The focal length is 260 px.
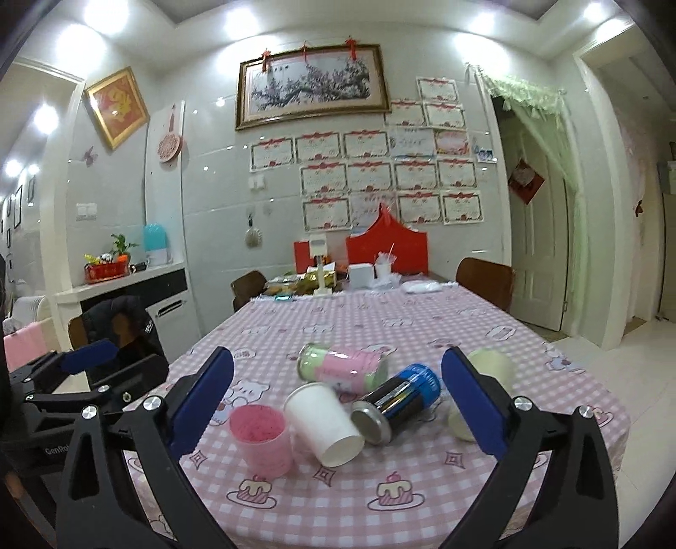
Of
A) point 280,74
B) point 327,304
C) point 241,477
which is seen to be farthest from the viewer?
point 280,74

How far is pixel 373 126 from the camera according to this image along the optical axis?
4.457ft

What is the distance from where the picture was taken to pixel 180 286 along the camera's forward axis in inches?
57.73

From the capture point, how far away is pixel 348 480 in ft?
0.702

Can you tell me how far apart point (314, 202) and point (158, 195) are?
112.1cm

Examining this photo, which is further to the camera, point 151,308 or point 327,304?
point 151,308

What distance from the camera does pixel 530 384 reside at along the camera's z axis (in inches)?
11.98

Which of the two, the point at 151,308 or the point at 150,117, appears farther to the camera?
the point at 150,117

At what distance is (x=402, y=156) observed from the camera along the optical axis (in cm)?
138.5

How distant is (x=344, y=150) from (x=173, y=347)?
1566 millimetres

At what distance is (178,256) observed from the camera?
1.522 meters

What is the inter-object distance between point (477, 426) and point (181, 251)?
5.968 ft

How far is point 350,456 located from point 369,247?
43.71 inches

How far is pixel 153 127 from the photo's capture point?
134.8 cm

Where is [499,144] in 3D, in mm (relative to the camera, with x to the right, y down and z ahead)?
(1079, -870, 1318)

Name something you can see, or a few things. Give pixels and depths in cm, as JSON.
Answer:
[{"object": "table", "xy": [423, 321], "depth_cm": 65.0}, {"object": "white paper cup", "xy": [323, 422], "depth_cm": 24.6}, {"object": "pink-and-green can", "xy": [342, 368], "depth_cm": 36.5}, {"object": "blue-and-black can", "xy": [397, 397], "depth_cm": 26.8}, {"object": "pale green cup", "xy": [492, 365], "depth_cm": 27.1}, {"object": "red board", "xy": [387, 245], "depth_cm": 127.4}]

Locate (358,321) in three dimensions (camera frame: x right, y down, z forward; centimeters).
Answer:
(6.0, 12.3, 70.9)

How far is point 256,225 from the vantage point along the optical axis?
58.97 inches
